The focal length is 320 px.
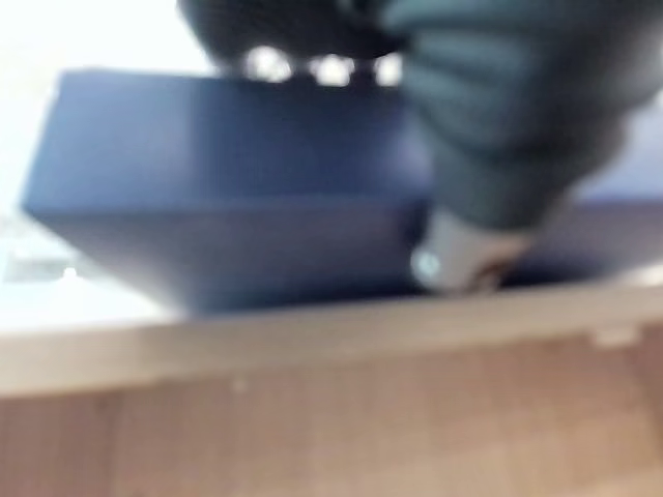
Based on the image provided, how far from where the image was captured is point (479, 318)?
5.44 inches

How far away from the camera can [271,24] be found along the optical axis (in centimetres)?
7.0

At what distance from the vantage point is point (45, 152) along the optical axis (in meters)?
0.076

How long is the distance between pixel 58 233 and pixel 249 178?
0.046 metres

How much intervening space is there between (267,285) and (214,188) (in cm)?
4.7

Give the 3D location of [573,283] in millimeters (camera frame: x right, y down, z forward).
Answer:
(107, 7, 148)

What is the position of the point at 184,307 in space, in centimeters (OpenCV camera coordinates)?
(-5.9, 1.5, 12.5)

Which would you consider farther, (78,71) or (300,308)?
(300,308)

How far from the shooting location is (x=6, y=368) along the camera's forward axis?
0.379ft

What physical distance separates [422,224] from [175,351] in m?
0.100

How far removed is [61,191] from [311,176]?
0.184 ft

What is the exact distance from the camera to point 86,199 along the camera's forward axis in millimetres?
73

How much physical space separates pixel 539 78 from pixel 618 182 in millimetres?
73

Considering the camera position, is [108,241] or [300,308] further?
[300,308]

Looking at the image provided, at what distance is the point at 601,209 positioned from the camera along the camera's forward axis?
0.312ft

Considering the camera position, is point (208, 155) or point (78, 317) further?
point (78, 317)

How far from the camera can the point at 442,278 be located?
98mm

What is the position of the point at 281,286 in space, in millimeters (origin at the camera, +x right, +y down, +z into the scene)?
(-21, 7, 118)

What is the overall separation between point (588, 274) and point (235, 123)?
0.500 ft

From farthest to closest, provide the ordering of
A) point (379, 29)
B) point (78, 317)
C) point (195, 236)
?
point (78, 317), point (195, 236), point (379, 29)

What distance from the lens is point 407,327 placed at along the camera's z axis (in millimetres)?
135

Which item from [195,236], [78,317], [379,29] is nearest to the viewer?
[379,29]

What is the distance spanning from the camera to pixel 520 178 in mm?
65
